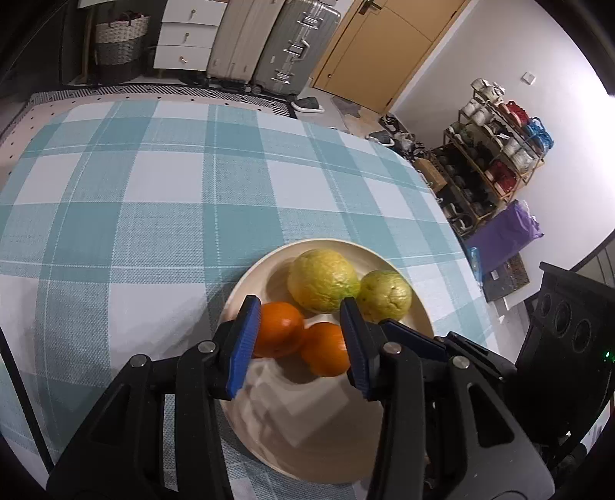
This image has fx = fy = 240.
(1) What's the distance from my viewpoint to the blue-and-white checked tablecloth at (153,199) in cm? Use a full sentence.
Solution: The estimated depth of the blue-and-white checked tablecloth at (153,199) from the camera is 17.4 centimeters.
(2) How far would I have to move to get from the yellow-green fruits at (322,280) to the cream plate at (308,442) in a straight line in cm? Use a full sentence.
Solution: The distance from the yellow-green fruits at (322,280) to the cream plate at (308,442) is 11.9 centimeters.
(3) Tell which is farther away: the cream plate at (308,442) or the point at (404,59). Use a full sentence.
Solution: For the cream plate at (308,442) versus the point at (404,59), the deeper object is the point at (404,59).
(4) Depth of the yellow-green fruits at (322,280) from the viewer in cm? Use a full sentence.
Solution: The yellow-green fruits at (322,280) sits 14.9 centimeters from the camera.
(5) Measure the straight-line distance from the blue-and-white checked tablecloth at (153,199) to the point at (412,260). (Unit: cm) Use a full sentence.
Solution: The 3D distance between the blue-and-white checked tablecloth at (153,199) and the point at (412,260) comes to 29.7 centimeters.
